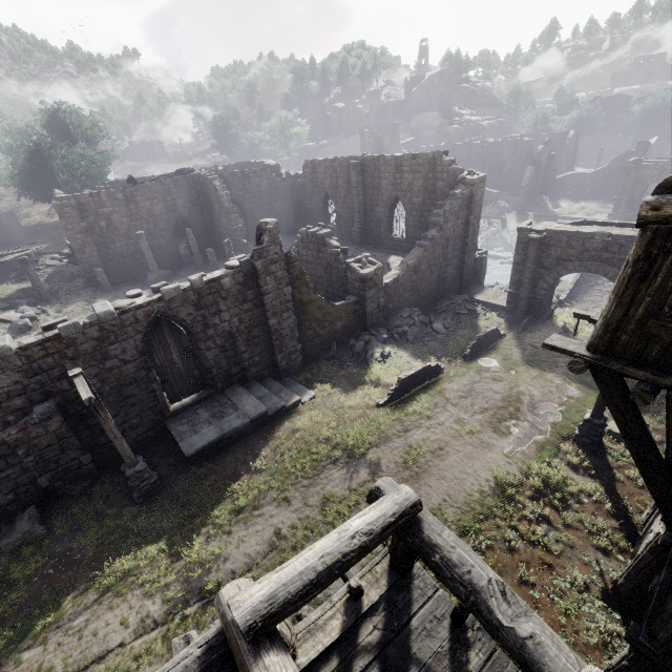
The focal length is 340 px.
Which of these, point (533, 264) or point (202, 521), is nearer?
point (202, 521)

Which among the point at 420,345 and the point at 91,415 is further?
the point at 420,345

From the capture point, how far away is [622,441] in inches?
455

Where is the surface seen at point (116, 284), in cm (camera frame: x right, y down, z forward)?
(-1758, -415, 2686)

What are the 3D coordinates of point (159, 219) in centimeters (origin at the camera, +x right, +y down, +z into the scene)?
(-1462, -959, 2777)

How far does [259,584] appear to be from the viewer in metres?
3.24

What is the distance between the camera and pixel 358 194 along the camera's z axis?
27734 millimetres

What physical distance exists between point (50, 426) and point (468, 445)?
13211 mm

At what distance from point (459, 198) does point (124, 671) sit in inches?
934

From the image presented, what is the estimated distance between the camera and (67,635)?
7.63m

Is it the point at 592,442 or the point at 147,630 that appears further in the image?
the point at 592,442

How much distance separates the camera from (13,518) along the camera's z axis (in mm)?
10508

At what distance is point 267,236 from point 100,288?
1994cm

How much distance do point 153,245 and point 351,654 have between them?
30386 mm

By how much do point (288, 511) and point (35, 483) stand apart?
816 centimetres

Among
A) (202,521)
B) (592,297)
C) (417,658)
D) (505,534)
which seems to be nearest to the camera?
(417,658)

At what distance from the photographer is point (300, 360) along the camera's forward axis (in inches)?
627

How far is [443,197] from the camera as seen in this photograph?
22625 mm

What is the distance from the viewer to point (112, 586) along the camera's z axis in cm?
845

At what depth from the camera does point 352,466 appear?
35.8 feet

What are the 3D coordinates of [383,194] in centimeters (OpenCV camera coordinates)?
(374, -1105, 2628)

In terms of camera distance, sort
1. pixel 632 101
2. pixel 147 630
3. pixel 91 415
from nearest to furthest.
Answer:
pixel 147 630, pixel 91 415, pixel 632 101

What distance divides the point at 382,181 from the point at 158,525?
25.3 m
